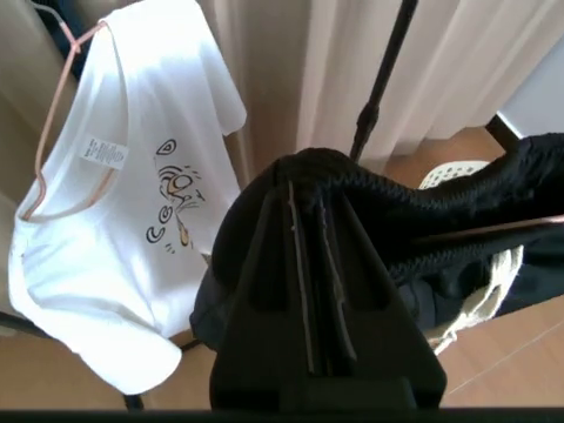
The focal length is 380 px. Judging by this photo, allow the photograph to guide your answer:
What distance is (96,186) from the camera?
0.404 metres

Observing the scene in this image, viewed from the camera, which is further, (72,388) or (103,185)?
(72,388)

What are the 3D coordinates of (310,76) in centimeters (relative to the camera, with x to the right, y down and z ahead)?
(6.1, -28.1, 80.0)

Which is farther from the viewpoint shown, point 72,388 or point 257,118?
point 72,388

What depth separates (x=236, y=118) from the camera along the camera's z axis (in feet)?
2.309

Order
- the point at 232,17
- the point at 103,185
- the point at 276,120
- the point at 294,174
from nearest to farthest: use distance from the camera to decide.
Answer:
the point at 294,174
the point at 103,185
the point at 232,17
the point at 276,120

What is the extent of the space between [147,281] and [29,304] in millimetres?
248

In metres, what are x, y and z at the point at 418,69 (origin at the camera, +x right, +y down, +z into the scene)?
(0.361, -0.373, 1.008)

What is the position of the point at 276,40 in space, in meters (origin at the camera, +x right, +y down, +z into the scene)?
(-0.009, -0.328, 0.731)

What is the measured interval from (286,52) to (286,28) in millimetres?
53

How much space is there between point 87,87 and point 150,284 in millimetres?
346

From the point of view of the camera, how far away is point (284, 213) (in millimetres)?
108

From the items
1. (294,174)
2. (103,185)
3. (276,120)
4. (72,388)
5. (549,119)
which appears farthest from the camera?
(549,119)

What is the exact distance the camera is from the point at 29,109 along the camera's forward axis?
0.623m

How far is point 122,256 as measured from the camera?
1.592 feet

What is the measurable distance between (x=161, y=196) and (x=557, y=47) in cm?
143.9

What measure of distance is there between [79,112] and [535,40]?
1403 millimetres

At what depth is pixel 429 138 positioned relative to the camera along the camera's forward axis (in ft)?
5.320

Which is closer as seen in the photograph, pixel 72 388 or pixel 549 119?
pixel 72 388

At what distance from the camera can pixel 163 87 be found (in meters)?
0.482

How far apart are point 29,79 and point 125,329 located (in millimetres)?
387

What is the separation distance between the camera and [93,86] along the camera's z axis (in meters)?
0.357

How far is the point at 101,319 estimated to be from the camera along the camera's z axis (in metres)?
0.446
